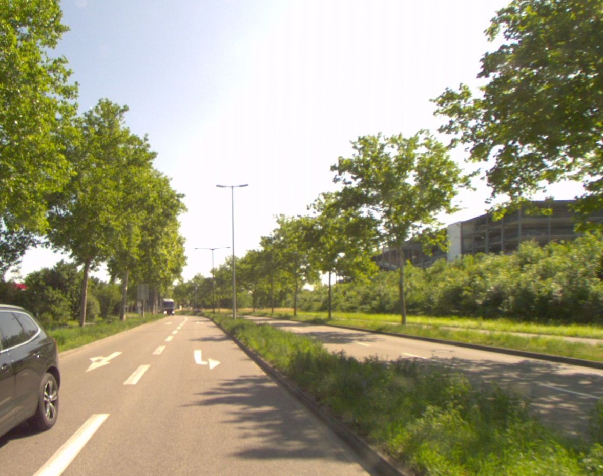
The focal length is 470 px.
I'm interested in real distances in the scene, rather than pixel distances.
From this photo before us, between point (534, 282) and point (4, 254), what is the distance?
34.1 meters

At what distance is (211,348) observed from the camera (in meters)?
17.6

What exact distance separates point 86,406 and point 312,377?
3.94 m

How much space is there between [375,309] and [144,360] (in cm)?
4891

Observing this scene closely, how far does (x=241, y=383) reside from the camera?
9753mm

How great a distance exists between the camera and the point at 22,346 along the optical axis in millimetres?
4940

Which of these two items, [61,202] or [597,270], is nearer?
[61,202]

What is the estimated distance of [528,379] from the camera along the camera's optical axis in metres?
12.0

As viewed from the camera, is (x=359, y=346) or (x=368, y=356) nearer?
(x=368, y=356)

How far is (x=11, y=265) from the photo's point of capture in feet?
76.9

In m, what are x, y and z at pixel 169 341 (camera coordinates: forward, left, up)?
(20.52, 6.18, -4.73)

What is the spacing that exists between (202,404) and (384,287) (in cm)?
5815

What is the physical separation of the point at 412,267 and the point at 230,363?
62232 mm

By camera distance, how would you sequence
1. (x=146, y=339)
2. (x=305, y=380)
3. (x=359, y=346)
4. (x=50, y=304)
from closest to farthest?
1. (x=305, y=380)
2. (x=359, y=346)
3. (x=146, y=339)
4. (x=50, y=304)

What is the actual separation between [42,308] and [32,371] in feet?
137

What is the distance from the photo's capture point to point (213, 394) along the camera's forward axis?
27.6 ft

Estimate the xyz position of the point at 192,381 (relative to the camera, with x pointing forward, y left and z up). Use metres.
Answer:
(9.91, 2.46, -3.17)

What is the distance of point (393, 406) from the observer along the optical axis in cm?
626

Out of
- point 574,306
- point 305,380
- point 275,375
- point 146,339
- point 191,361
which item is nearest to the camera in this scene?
point 305,380

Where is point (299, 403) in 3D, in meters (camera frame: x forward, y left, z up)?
(7.25, 0.06, -2.58)

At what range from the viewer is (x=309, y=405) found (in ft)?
23.0

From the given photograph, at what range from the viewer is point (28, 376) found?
4653 mm

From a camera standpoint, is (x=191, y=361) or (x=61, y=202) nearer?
(x=191, y=361)
